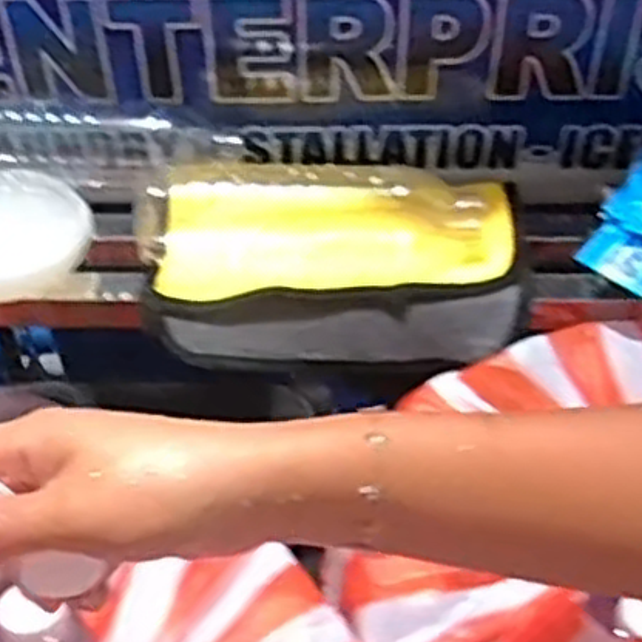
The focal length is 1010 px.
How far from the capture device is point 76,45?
2.079 feet

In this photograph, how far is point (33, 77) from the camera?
65.0 centimetres

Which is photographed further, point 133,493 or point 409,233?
point 409,233

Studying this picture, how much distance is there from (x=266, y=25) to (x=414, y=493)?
37.0 cm

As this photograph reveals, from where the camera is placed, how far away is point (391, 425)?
1.157 feet

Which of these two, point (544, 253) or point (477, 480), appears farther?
point (544, 253)

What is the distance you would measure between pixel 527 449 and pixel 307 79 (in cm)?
36.9

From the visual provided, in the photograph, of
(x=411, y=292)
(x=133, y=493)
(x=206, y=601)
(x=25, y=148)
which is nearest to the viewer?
(x=133, y=493)

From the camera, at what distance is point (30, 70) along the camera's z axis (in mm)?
647

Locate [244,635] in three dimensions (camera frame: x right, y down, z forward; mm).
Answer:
(-37, 152, 476)

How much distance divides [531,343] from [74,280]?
0.29m

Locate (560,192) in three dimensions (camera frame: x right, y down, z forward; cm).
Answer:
(16.5, -8.8, 70.4)

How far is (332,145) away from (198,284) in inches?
5.68

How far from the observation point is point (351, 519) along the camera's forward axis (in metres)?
0.35

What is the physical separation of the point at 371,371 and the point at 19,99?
0.29 metres

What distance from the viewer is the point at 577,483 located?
347 mm

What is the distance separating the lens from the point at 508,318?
1.994ft

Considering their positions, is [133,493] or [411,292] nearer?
[133,493]

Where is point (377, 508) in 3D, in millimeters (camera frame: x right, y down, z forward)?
(20, 66, 350)

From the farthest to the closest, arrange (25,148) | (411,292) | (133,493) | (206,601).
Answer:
(25,148) > (411,292) > (206,601) > (133,493)

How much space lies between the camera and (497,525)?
0.35 metres

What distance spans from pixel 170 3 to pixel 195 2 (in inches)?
0.58

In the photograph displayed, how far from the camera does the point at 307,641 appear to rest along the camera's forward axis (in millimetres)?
476
